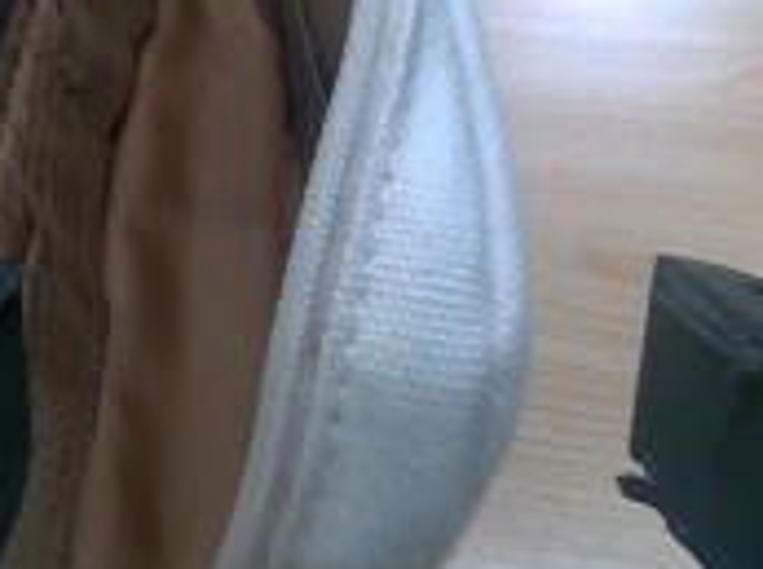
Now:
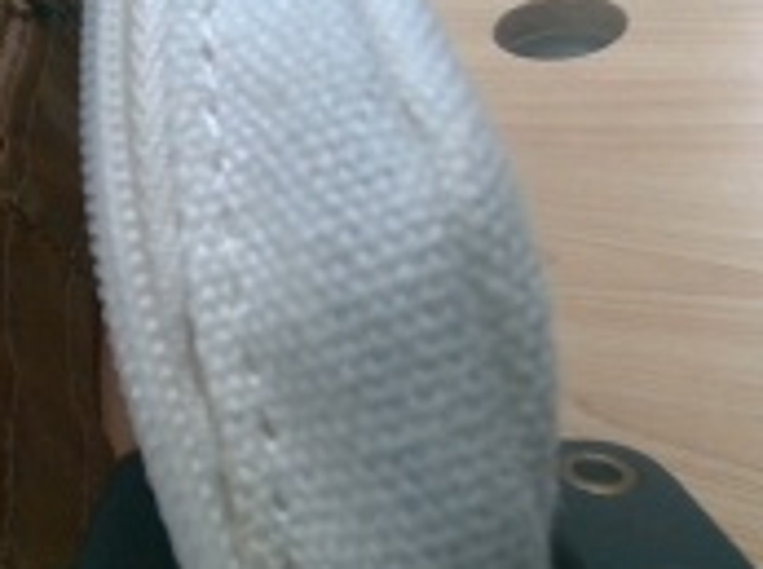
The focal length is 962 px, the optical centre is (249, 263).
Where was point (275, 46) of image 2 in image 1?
moved
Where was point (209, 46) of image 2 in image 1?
moved
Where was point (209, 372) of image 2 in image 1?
moved
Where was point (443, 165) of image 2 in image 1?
moved
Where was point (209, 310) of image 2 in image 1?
moved
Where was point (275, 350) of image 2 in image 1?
moved
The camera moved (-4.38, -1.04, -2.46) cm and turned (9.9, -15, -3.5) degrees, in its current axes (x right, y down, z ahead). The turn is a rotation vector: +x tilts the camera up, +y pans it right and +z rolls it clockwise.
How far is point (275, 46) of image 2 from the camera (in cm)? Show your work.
Match in image 1: it moved, so can't triangulate
Estimated depth ≈ 7.1 cm
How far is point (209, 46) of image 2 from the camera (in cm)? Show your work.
Match in image 1: it moved, so can't triangulate
Estimated depth ≈ 7.0 cm
